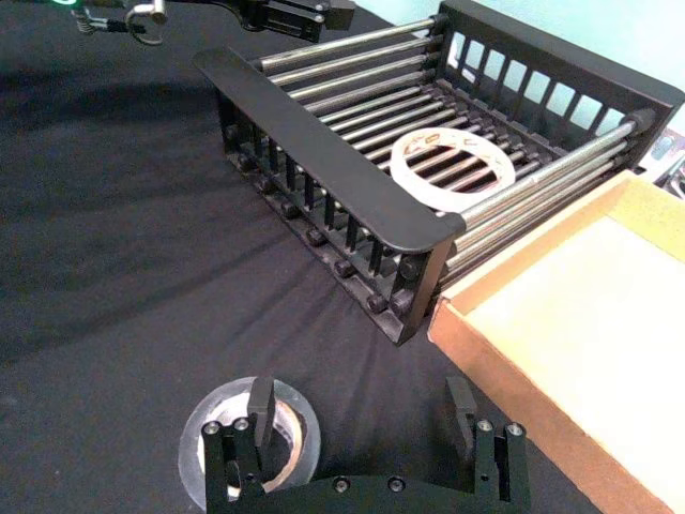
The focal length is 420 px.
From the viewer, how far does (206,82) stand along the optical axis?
0.435m

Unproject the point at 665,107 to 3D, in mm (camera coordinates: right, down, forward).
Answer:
(211, -103, 275)

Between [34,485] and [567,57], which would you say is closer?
[34,485]

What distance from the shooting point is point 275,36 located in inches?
20.63

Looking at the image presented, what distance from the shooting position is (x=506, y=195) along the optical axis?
216mm

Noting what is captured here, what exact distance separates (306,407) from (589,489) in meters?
0.135

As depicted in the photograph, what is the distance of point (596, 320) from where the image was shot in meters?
0.261

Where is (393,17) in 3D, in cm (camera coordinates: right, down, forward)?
(6.7, -34.3, 58.4)

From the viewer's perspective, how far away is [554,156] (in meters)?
0.351

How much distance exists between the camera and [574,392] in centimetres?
22.8

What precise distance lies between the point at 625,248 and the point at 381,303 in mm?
196

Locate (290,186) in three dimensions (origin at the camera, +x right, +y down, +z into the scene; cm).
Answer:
(-3.8, -5.3, 29.3)

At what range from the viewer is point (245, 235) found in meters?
0.294

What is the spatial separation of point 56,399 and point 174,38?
1.491 ft

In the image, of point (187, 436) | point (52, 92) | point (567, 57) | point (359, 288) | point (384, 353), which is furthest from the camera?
point (52, 92)

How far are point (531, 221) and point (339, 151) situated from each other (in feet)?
0.426

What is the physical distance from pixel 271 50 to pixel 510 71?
0.909 feet

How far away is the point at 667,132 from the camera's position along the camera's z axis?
35.5 centimetres

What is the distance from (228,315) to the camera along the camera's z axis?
249mm

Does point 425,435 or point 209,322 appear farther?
point 209,322

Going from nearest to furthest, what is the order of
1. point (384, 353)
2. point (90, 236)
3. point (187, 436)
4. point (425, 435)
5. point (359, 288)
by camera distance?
point (187, 436) → point (425, 435) → point (384, 353) → point (359, 288) → point (90, 236)

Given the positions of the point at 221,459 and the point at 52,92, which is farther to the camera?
the point at 52,92

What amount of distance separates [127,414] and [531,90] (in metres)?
0.471
